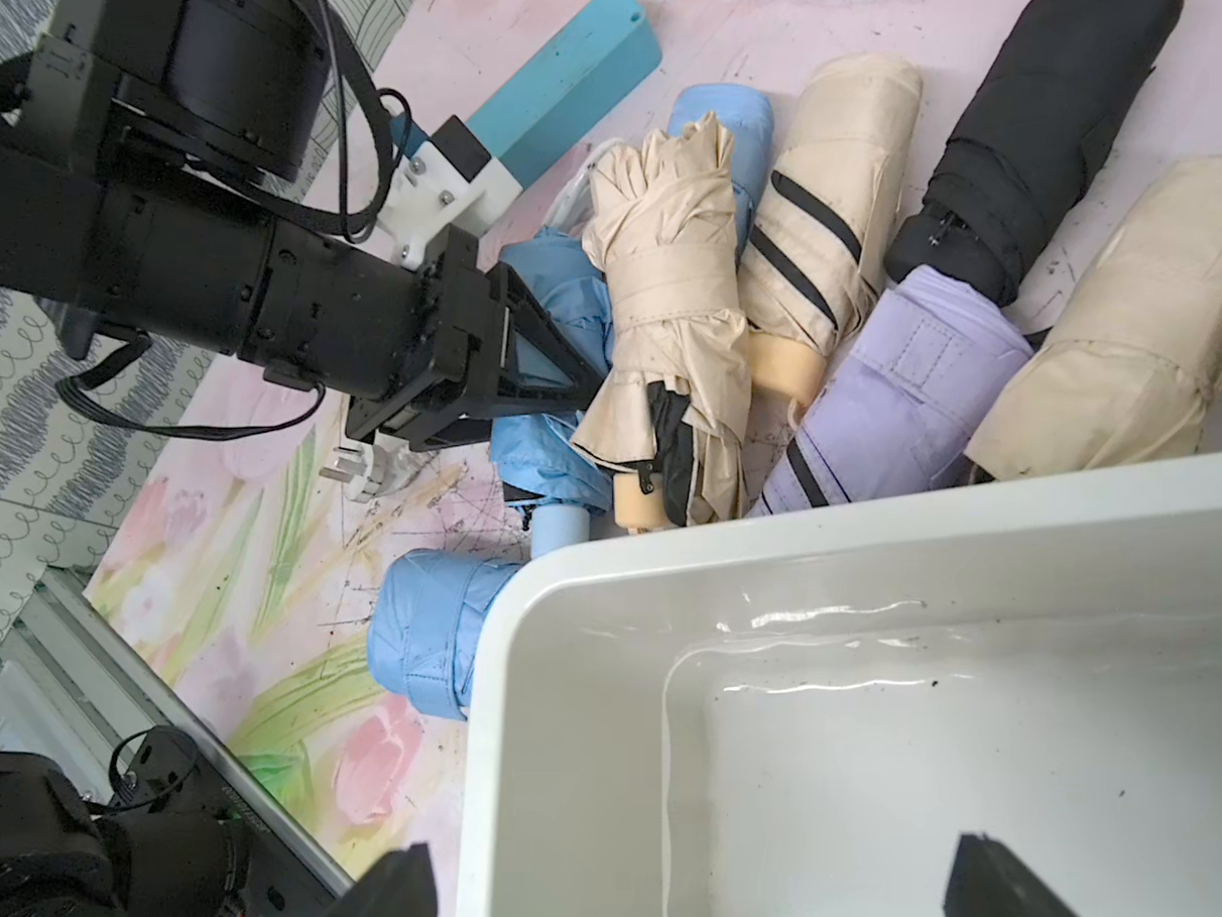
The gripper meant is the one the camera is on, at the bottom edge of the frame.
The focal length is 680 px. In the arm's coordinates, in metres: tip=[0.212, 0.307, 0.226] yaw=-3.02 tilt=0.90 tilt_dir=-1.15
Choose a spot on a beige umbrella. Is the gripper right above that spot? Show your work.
Beige umbrella: at (669, 325)
Where the gripper would land: (862, 821)
Offset right in the picture: about -0.058 m
Offset up in the picture: about 0.187 m
Picture right, in the arm's axes = (cos(yaw), sin(yaw)) = (cos(-3.02), sin(-3.02)) = (-0.993, -0.121)
Picture up, in the arm's axes = (-sin(yaw), cos(yaw)) = (0.121, -0.993)
Move = offset right * picture right + offset up * picture up = -0.058 * (-0.993, -0.121) + 0.187 * (0.121, -0.993) = (0.080, -0.179) m
New position = tip + move = (0.212, 0.307) + (0.080, -0.179) = (0.292, 0.128) m
Distance to move = sqrt(0.080^2 + (-0.179)^2) = 0.196 m
Lined up (within 0.02 m)? 0.196 >= 0.02, so no
